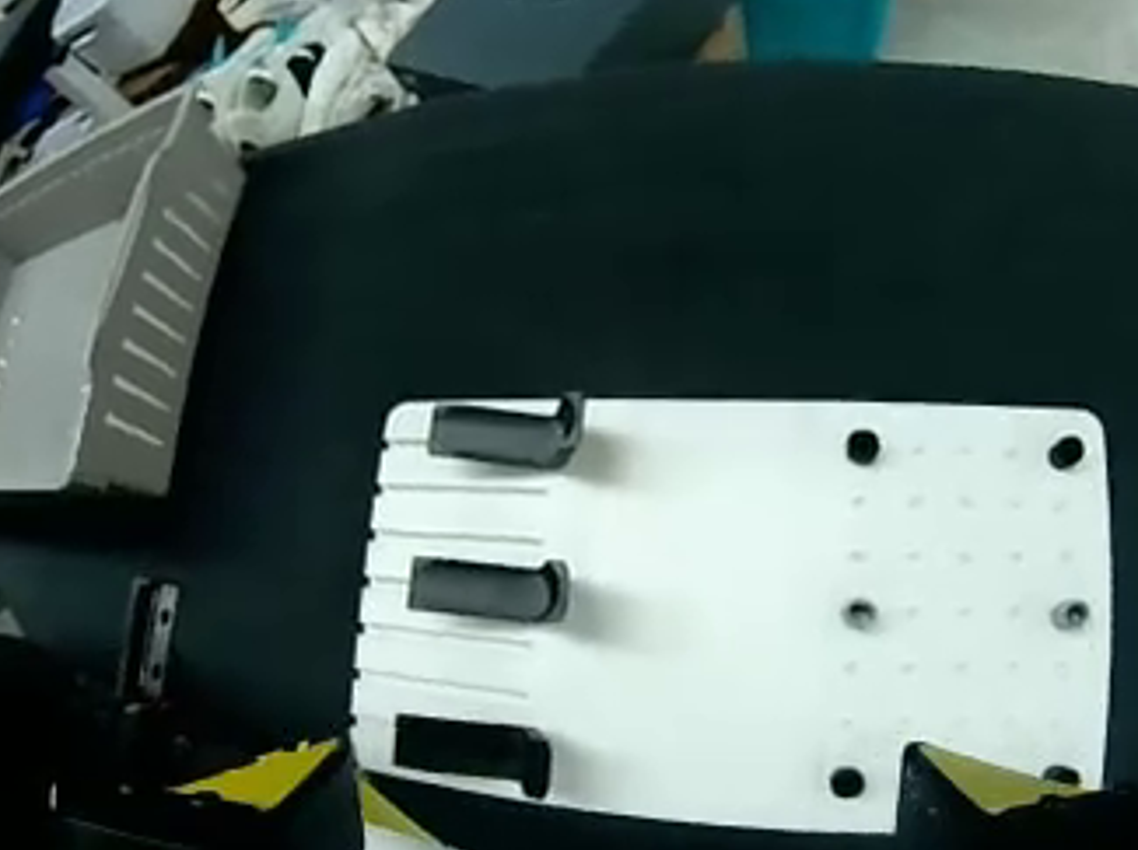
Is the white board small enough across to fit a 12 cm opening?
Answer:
No
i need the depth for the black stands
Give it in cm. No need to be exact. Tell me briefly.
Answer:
Maybe 26 cm.
